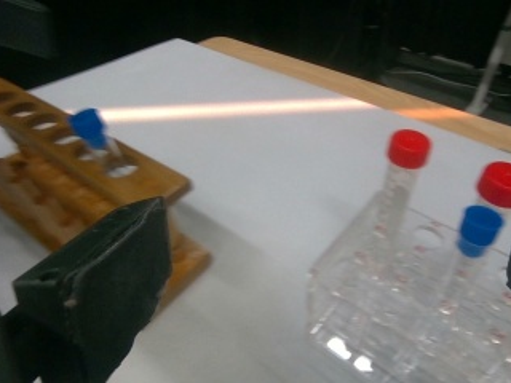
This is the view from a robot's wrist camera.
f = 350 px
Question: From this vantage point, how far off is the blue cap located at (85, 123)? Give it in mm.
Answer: 190 mm

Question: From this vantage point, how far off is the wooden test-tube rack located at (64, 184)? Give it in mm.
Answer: 309 mm

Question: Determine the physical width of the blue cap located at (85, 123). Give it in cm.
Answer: 1.4 cm

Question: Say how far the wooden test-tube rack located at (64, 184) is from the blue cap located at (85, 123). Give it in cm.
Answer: 15.5 cm

